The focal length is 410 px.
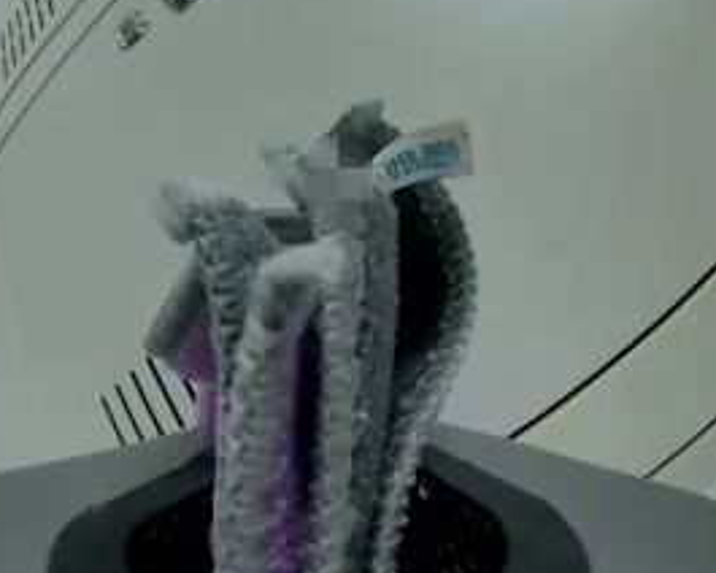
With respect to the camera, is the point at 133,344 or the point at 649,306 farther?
the point at 133,344

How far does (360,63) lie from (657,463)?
0.466 ft

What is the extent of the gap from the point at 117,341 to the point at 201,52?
12.0cm

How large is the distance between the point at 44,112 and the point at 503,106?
0.23 m

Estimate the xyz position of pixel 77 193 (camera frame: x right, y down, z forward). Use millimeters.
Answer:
(-127, -39, 157)

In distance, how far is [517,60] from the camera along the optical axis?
104 millimetres

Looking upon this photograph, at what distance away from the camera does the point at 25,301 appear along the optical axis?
16.5cm

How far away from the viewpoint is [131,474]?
0.232 feet

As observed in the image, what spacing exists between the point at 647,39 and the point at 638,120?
2.7 cm

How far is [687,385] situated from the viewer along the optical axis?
0.09m

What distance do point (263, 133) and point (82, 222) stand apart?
0.314 feet

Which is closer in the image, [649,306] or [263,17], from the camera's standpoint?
[649,306]

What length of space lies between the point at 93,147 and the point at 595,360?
0.672 feet

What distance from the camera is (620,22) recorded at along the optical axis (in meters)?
0.10

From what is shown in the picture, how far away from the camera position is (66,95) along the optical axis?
16.7 centimetres

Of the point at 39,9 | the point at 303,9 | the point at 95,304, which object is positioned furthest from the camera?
the point at 39,9

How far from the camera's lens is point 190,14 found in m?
0.14

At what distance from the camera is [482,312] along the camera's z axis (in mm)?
106

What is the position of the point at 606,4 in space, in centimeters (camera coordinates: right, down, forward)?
(7.8, -8.1, 9.6)

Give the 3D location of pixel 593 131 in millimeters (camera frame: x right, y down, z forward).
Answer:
(65, -40, 98)

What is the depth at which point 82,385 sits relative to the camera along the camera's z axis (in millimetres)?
149

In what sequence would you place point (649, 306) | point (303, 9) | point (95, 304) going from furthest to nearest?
point (95, 304) > point (303, 9) > point (649, 306)

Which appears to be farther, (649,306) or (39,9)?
(39,9)
